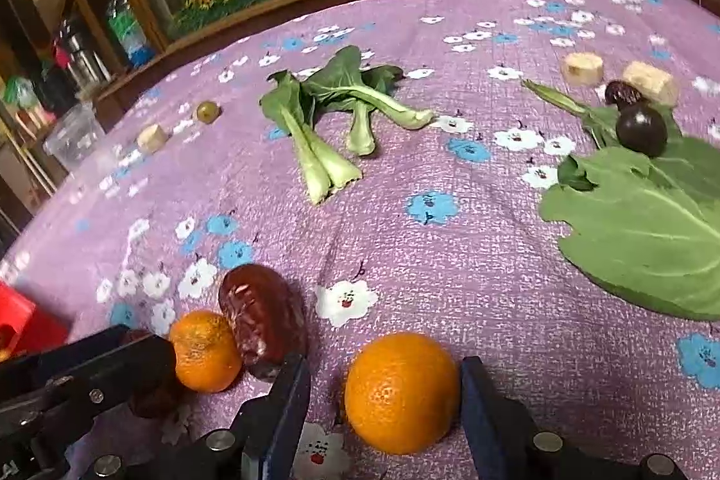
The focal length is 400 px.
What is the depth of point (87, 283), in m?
0.24
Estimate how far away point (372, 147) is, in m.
0.22
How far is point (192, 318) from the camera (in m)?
0.15
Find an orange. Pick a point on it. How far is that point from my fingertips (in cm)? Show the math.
Where the fingertips would meet: at (382, 371), depth ~ 12.9 cm
Orange: at (401, 391), depth ~ 9.9 cm
Forward = object depth - fingertip depth = 9.9 - 12.9 = -3.0 cm
Right of the fingertips ~ 0.5 cm
Down from the fingertips ~ -0.3 cm
Total distance = sqrt(forward**2 + right**2 + down**2) = sqrt((-3.0)**2 + 0.5**2 + (-0.3)**2) = 3.1 cm
